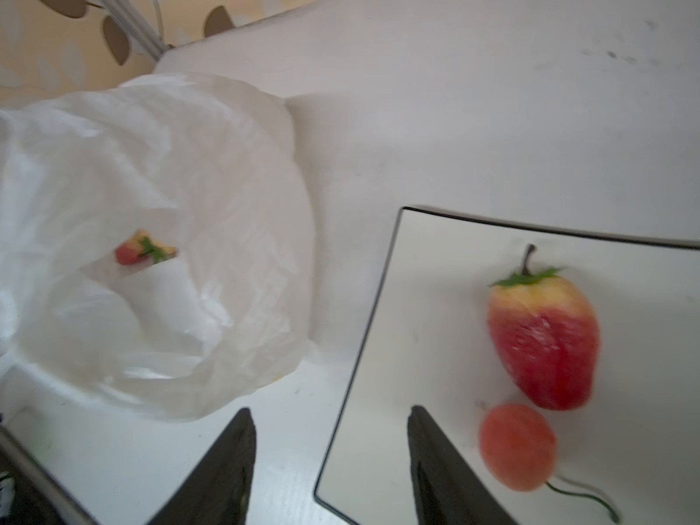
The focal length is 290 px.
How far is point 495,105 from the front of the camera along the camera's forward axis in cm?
29.2

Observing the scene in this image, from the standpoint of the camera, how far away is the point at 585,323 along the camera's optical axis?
166mm

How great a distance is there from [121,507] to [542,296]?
389mm

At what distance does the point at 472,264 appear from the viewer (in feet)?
0.781

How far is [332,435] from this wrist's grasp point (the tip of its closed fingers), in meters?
0.150

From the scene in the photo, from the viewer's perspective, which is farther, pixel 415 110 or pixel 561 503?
pixel 415 110

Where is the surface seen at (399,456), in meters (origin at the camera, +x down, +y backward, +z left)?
(0.125, -0.208, -0.033)

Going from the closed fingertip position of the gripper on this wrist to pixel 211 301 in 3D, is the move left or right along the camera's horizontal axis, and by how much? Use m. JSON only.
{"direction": "left", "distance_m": 0.081}

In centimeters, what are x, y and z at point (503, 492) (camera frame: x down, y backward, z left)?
(12.8, -18.5, -9.0)

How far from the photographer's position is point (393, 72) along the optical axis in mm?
359

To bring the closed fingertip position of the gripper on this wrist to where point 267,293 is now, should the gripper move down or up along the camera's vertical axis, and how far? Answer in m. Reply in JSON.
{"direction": "up", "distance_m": 0.028}

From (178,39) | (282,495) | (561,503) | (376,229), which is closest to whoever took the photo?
(561,503)

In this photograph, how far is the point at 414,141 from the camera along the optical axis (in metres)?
0.307

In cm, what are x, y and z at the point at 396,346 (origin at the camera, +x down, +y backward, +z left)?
(6.1, -23.5, -3.6)

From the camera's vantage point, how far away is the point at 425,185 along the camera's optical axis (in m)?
0.284

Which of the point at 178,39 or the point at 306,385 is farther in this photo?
the point at 178,39

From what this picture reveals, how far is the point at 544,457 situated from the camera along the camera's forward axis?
0.553 ft

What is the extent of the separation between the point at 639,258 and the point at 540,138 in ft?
0.387

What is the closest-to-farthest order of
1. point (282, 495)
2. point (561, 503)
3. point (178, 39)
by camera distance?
point (561, 503) → point (282, 495) → point (178, 39)

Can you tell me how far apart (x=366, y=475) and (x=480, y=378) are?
0.331ft

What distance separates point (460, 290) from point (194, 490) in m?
0.211

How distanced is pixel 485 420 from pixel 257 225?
194 millimetres

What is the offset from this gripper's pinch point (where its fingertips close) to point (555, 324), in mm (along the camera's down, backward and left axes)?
(-17, -71, -117)

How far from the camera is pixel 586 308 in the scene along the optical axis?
0.169m

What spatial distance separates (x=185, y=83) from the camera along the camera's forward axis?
208 millimetres

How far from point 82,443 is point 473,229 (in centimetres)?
45.3

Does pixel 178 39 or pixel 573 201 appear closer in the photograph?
pixel 573 201
